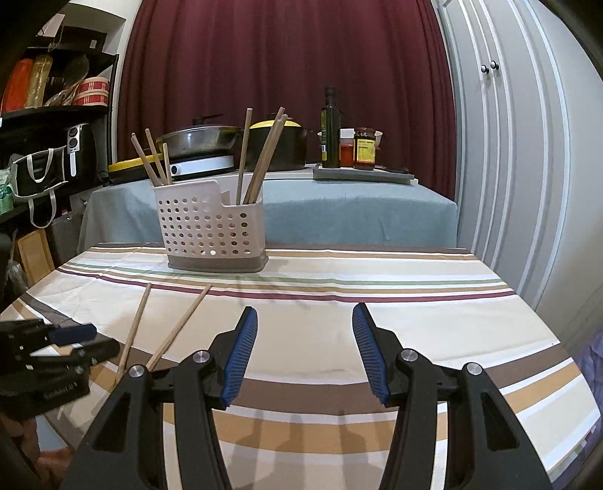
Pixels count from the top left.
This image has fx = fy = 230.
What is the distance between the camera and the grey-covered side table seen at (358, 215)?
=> About 53.7 centimetres
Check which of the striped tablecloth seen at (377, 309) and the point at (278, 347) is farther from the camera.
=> The striped tablecloth seen at (377, 309)
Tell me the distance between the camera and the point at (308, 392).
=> About 16.1 centimetres
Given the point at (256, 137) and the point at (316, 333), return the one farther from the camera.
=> The point at (256, 137)
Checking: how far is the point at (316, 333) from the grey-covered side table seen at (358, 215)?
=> About 37.3 centimetres
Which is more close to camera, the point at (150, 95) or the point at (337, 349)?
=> The point at (337, 349)
